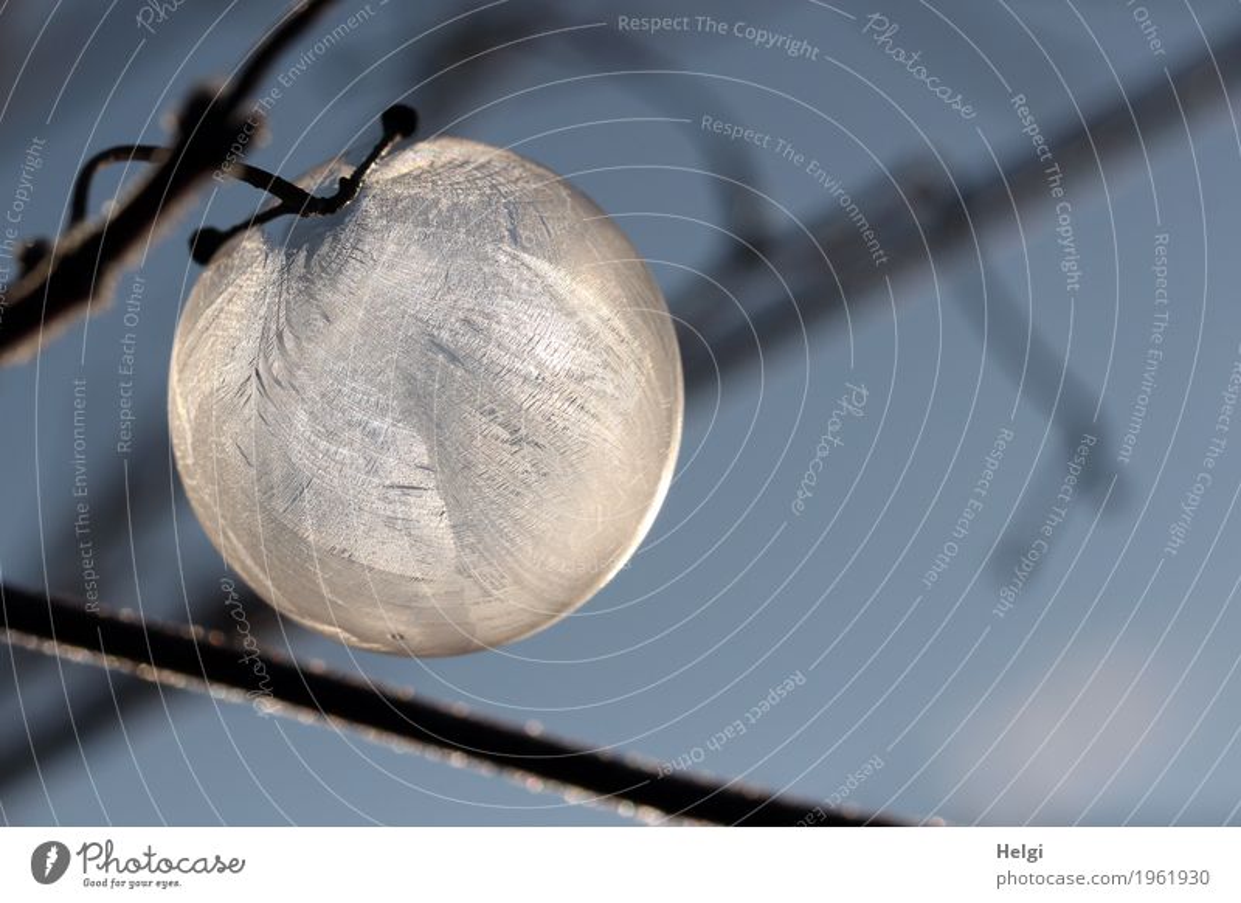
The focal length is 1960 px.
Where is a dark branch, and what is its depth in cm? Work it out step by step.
Location: (300, 196)
Endpoints: (190, 250), (416, 126)
Size in pixels = sqrt((416 - 190)**2 + (250 - 126)**2) = 258 px
Physical size ~ 1.8 cm
Depth = focal length * physical size / size in pixels = 1960 * 1.8 / 258 = 13.7 cm
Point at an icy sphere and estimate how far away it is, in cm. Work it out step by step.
Location: (430, 404)
Endpoints: (207, 529), (649, 273)
Size in pixels = sqrt((649 - 207)**2 + (529 - 273)**2) = 511 px
Physical size ~ 3.4 cm
Depth = focal length * physical size / size in pixels = 1960 * 3.4 / 511 = 13.0 cm
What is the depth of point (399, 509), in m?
0.13
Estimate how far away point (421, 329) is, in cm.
12.8
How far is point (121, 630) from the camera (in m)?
0.14
